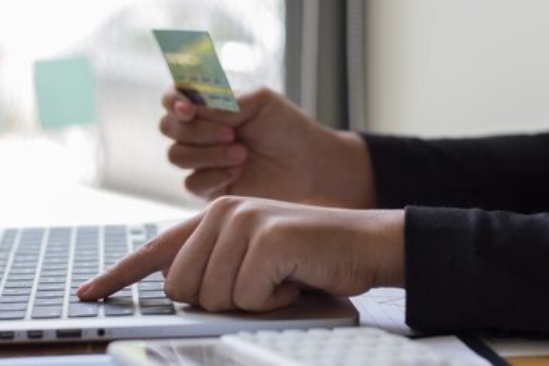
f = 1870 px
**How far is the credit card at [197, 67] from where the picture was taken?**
120.9 cm.

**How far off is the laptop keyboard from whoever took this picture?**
107.7 cm.

